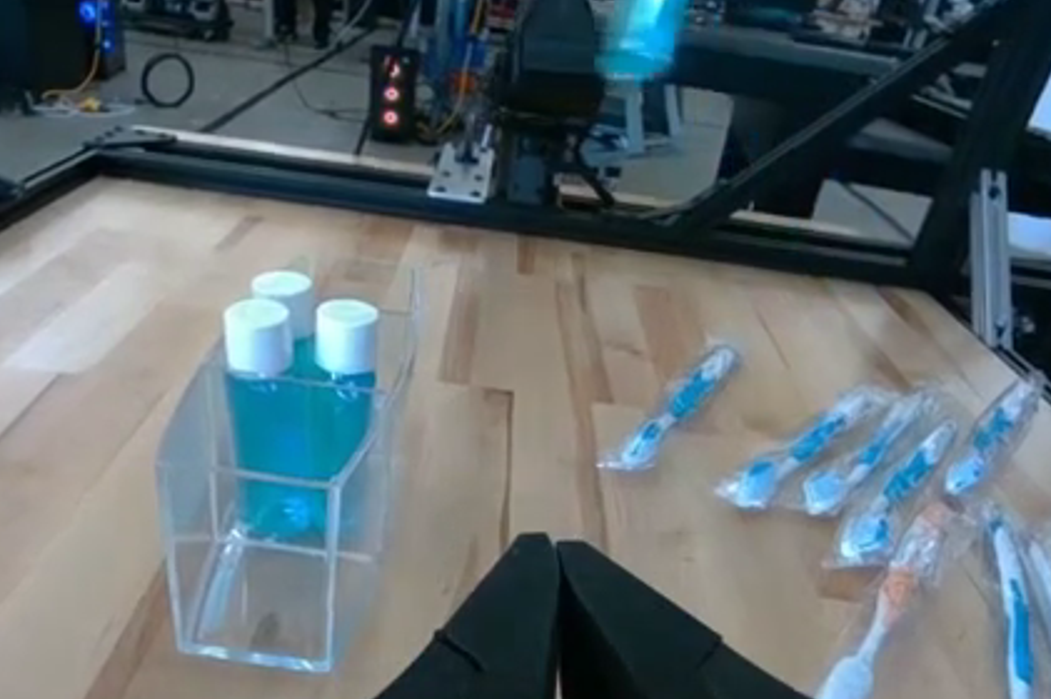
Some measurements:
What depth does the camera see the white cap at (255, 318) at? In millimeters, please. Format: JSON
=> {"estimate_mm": 265}
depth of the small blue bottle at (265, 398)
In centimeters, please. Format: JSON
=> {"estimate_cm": 27.4}
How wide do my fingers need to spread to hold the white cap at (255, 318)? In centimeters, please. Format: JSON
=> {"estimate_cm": 2.1}
